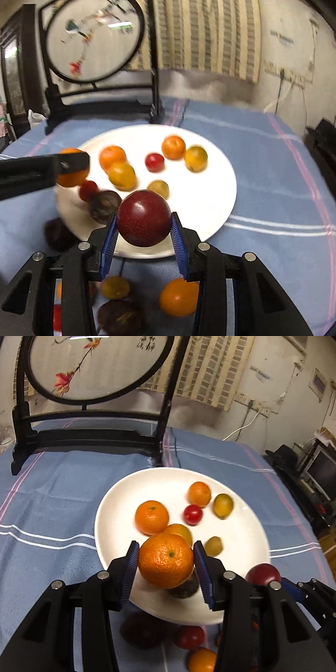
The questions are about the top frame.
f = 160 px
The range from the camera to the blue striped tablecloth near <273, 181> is 22 cm.
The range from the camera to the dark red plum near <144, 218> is 10 cm.
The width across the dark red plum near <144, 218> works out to 4 cm.
